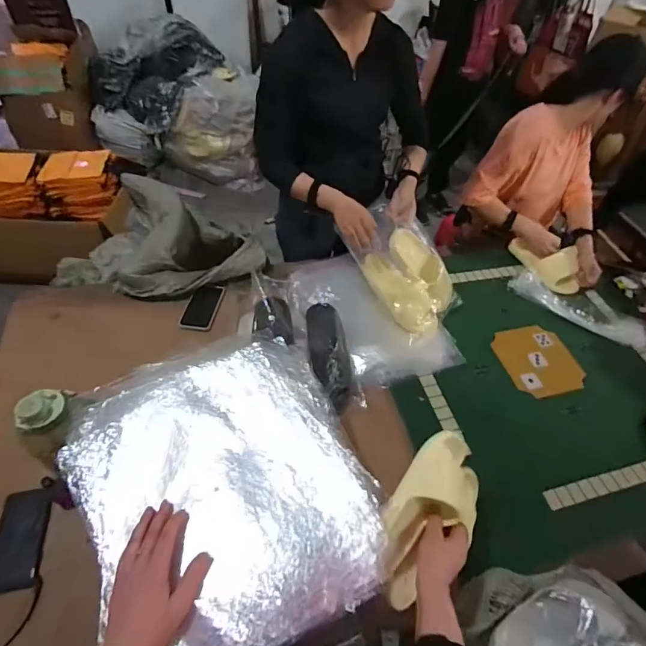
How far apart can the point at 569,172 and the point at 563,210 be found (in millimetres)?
133

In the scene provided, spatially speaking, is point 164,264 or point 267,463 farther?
point 164,264

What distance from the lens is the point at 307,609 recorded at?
20.16 inches

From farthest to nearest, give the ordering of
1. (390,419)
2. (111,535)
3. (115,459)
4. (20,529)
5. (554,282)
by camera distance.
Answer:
(554,282) > (390,419) > (20,529) > (115,459) > (111,535)

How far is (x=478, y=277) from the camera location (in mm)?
1407

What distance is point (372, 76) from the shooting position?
108.0cm

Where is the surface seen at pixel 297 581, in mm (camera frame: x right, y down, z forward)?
(-31, 327, 532)

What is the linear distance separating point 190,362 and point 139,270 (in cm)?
62.3

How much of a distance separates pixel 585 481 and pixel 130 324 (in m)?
1.17

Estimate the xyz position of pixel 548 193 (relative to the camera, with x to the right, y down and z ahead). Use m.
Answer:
(0.818, -0.468, 1.474)

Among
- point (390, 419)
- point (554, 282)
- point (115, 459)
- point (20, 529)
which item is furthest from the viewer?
point (554, 282)

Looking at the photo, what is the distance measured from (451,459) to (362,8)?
970mm

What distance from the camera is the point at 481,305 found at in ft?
4.49

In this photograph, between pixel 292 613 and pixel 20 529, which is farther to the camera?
pixel 20 529

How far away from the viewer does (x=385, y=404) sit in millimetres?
1025

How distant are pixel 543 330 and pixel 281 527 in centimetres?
101.3

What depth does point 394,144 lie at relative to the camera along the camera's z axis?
1245mm

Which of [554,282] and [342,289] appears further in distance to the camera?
[554,282]

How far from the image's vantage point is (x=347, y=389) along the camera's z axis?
104.2cm

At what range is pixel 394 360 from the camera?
1096mm

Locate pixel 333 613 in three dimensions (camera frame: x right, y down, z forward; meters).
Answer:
(0.015, 0.360, 0.520)

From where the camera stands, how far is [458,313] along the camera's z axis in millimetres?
1398

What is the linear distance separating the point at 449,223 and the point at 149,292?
148.9cm
